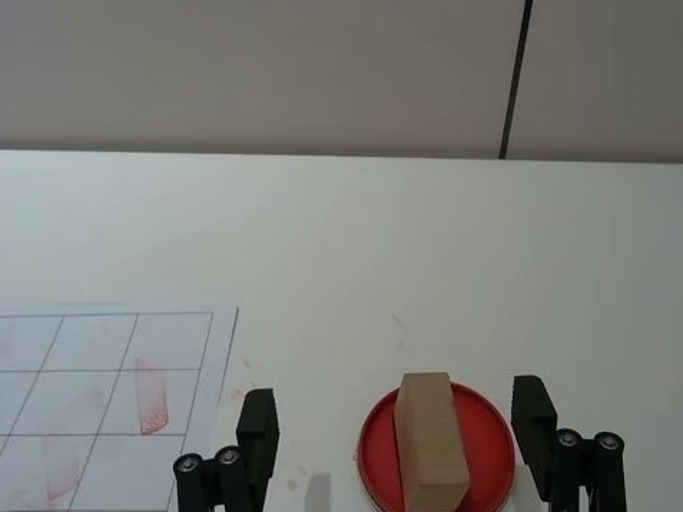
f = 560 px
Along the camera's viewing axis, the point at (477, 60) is 36.4 cm out.
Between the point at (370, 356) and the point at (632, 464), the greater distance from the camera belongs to the point at (370, 356).
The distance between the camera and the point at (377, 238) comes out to 34.4 cm.
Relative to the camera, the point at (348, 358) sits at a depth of 28.9 cm.
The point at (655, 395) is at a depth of 26.4 cm.
